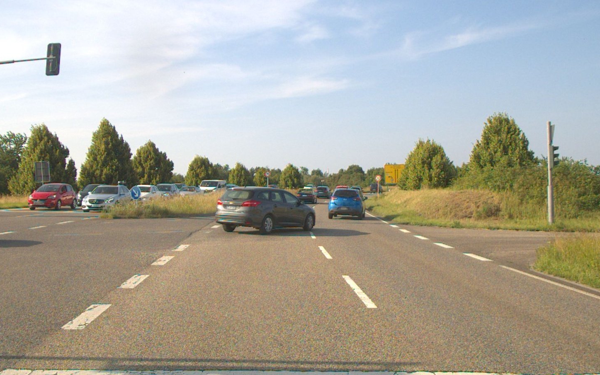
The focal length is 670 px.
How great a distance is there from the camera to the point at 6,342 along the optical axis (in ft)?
21.3

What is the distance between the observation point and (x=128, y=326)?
7.34 m

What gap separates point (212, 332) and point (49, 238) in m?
13.4

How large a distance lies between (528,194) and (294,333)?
28110 mm

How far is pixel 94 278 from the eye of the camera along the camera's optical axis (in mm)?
10932

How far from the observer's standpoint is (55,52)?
97.8 ft

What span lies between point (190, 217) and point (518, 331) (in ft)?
82.5

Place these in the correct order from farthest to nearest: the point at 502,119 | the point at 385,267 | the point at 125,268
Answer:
the point at 502,119 > the point at 385,267 > the point at 125,268

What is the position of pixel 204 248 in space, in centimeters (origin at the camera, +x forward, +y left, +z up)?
(1640, 237, -144)

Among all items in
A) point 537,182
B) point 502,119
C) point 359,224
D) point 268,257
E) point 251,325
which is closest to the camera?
point 251,325

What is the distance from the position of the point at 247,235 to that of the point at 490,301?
12.3 meters

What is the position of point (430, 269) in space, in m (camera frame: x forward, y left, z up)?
(13.19, -2.54, -1.53)

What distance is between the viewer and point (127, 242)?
17999 millimetres

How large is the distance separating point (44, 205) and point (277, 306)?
31695 millimetres

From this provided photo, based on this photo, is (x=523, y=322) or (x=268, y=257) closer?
(x=523, y=322)

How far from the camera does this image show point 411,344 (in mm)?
6735

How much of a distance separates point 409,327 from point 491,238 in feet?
49.1

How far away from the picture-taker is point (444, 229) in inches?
1046

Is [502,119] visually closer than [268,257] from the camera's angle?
No

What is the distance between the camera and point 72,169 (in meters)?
68.8

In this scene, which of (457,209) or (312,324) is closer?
(312,324)

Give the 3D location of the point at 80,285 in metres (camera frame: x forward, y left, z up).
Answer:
(10.14, 3.37, -1.44)

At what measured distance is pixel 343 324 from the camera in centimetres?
767
